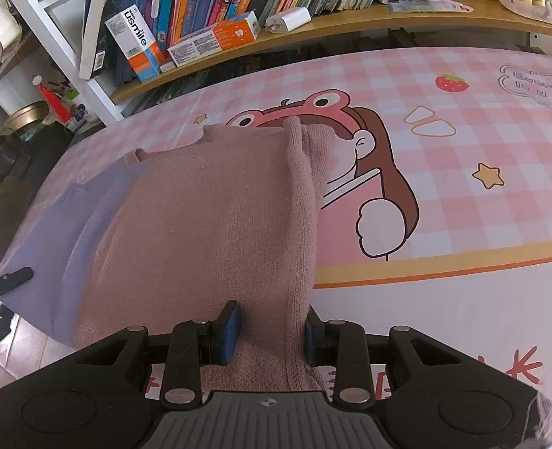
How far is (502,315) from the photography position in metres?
0.13

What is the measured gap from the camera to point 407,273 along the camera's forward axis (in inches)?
6.64

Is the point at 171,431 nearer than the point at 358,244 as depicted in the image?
Yes

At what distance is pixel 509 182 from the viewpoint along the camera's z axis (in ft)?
0.56

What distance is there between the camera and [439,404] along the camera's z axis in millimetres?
46

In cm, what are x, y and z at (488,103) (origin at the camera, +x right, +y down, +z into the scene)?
(21.8, -12.7, 23.0)

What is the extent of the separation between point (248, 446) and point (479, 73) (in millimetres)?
405

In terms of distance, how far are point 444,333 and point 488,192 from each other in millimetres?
111

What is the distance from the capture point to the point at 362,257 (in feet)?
0.61

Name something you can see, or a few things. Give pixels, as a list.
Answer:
- pink checked bench [475,163]
- bookshelf [317,25]

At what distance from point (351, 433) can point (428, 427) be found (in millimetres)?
15

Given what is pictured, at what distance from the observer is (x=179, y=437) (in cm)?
4.0

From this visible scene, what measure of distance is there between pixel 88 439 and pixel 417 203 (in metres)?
0.22

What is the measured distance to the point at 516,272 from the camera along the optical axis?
0.14 metres

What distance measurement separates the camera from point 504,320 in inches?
4.87

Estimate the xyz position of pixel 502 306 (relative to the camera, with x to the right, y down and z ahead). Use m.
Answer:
(0.130, 0.044, 0.129)
